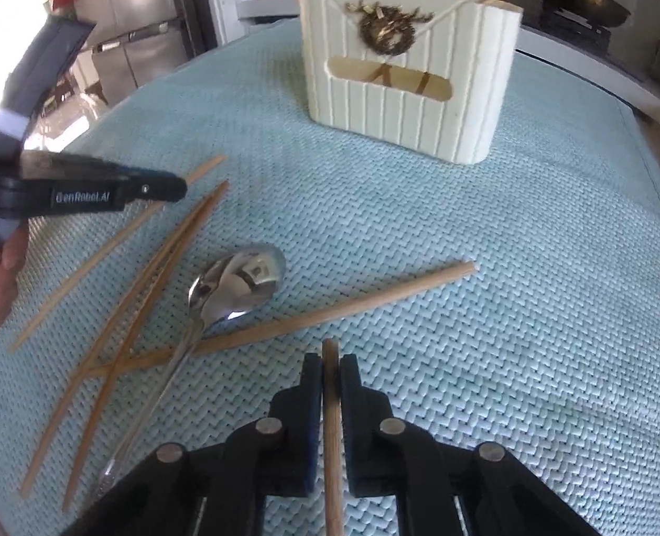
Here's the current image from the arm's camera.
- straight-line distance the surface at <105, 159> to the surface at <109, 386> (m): 0.270
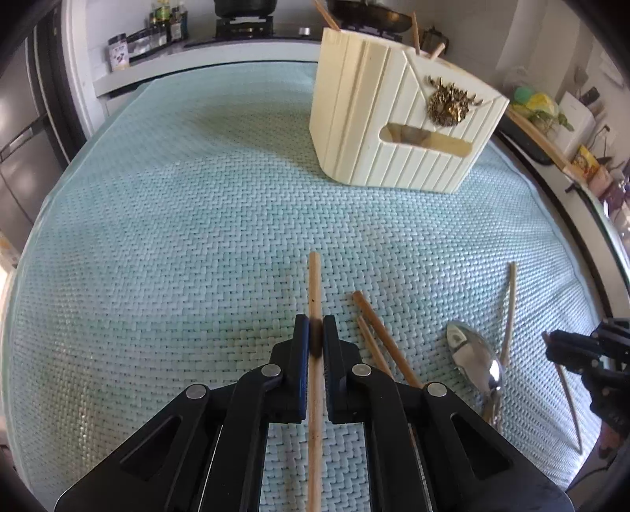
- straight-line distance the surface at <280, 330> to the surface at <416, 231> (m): 0.134
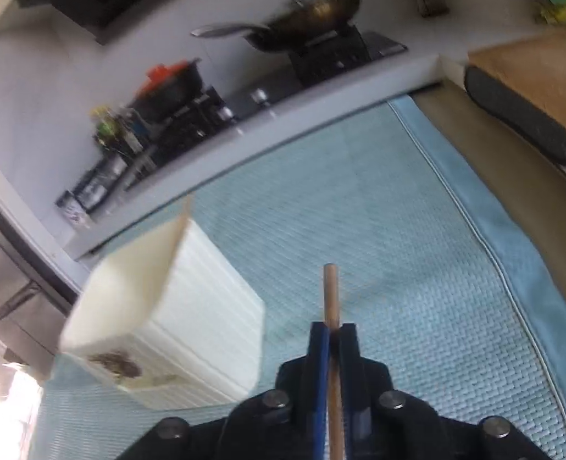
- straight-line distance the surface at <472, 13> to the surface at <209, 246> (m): 0.876
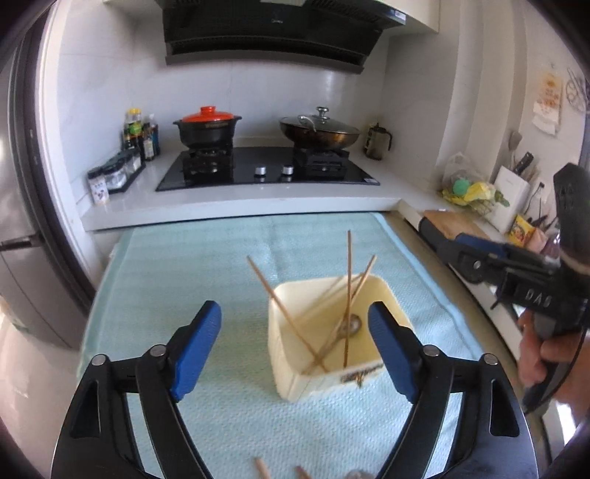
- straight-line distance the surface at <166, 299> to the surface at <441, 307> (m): 0.582
